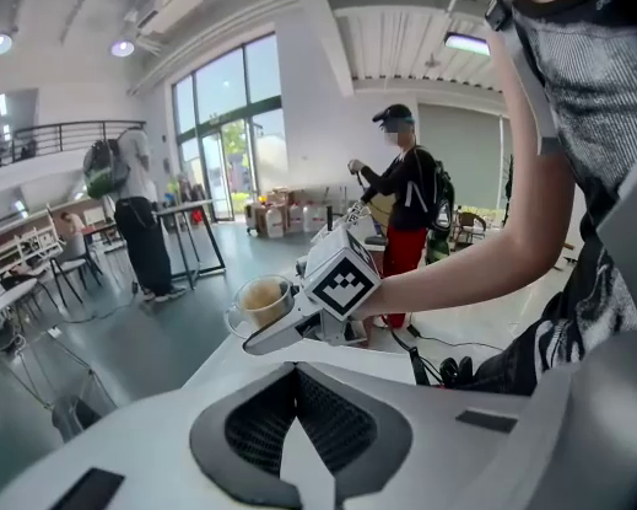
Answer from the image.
depth of the surface at (316,113):
3.06 meters
deeper of the surface at (122,245) and the surface at (182,154):
the surface at (182,154)
Distance (the surface at (264,268), the surface at (182,154)):
5.01 meters
the surface at (307,176) observed depth:
3.53 meters
